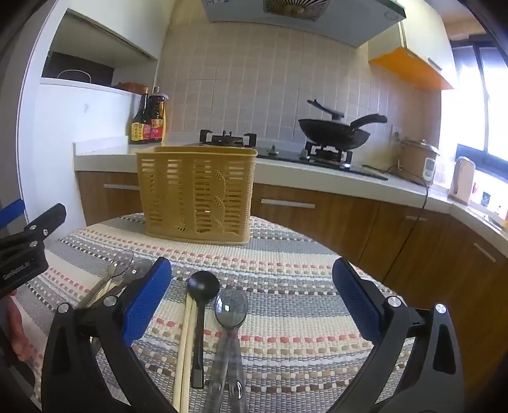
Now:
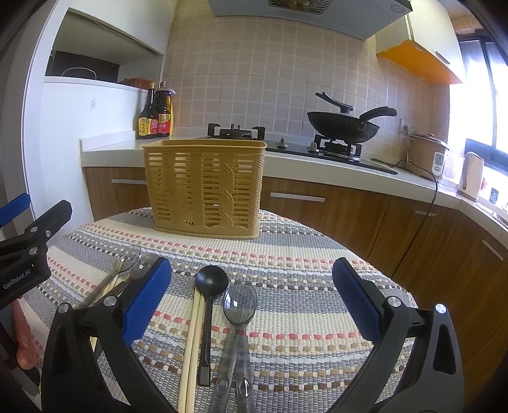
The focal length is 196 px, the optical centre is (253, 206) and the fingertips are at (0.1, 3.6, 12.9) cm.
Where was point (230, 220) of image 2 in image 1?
[221, 226]
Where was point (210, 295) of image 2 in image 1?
[201, 300]
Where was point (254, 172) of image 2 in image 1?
[245, 179]
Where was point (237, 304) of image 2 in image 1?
[228, 308]
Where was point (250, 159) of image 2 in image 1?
[241, 166]
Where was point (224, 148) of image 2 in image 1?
[216, 156]
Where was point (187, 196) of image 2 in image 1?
[178, 202]
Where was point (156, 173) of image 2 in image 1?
[148, 179]
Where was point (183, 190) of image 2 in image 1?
[175, 196]
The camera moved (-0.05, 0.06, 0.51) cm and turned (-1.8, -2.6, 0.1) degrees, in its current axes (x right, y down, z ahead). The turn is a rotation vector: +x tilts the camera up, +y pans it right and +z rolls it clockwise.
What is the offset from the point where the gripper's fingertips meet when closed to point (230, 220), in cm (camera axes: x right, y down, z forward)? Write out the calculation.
In image 1: (221, 226)
Lens distortion: small
Without the rotation = (221, 226) rotated by (1.8, 2.6, -0.1) degrees = (230, 220)
Shift in x = 230 - 230 = 0 px, too small to triangulate
Depth: about 29.5 cm
Right of the camera = (x - centre x) * depth / focal length = (230 - 253) * 29.5 / 196 = -3.5 cm
Down from the camera = (y - centre y) * depth / focal length = (220 - 206) * 29.5 / 196 = 2.1 cm
From the fingertips = (right, down, depth) - fingertips = (-3.5, 2.1, 29.5) - (0.1, 3.6, 12.9) = (-3.6, -1.5, 16.6) cm
Between the fingers? no
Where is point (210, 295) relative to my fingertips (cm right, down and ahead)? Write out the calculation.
In image 1: (201, 300)
Lens distortion: too large to triangulate
Depth: about 19.2 cm
Right of the camera: about -4.7 cm
Down from the camera: about 9.6 cm
From the fingertips = (right, down, depth) - fingertips = (-4.7, 9.6, 19.2) - (0.1, 3.6, 12.9) = (-4.8, 6.0, 6.3) cm
Between the fingers? no
